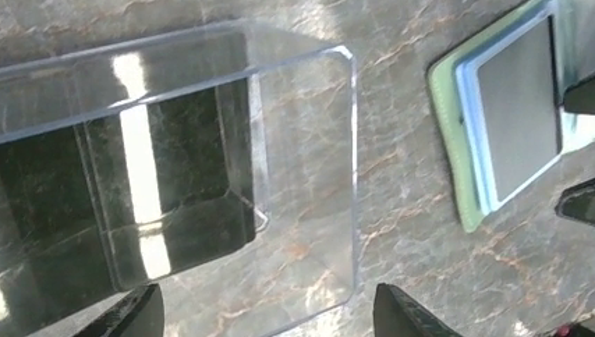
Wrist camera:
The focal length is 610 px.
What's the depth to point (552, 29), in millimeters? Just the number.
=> 310
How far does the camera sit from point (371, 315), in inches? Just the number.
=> 12.8
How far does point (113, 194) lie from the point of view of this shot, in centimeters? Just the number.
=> 21.1
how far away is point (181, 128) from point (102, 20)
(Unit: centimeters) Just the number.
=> 4.5
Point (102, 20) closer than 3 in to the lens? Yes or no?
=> No
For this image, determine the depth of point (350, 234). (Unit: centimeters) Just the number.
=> 29.6
